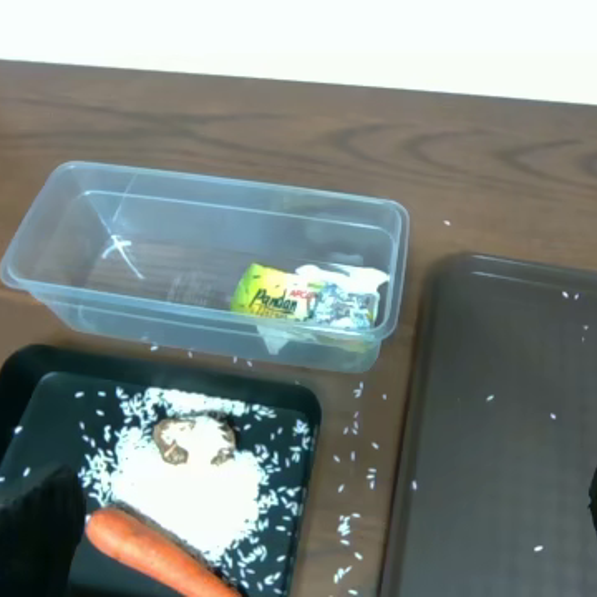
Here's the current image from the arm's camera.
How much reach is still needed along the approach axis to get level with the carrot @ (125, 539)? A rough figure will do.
20 centimetres.
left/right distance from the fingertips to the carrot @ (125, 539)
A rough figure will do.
Left by 16 centimetres.
